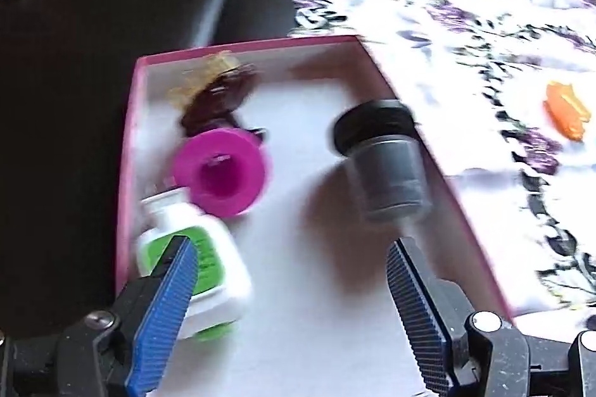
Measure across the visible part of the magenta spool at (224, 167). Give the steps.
Actual span ≈ 5.5 cm
Opposite edges: (188, 137), (259, 197)
Span in the image = √((259 − 188)² + (197 − 137)²) = 93 px
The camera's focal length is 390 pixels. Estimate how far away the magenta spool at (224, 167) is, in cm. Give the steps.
Depth = focal length × actual span ÷ span in the image = 390 × 5.5 ÷ 93 = 23.1 cm
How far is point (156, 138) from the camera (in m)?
0.272
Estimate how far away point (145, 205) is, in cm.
19.4
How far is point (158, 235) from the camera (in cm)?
17.7
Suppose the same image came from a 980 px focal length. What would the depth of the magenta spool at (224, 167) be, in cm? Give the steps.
Depth = focal length × actual span ÷ span in the image = 980 × 5.5 ÷ 93 = 58.0 cm
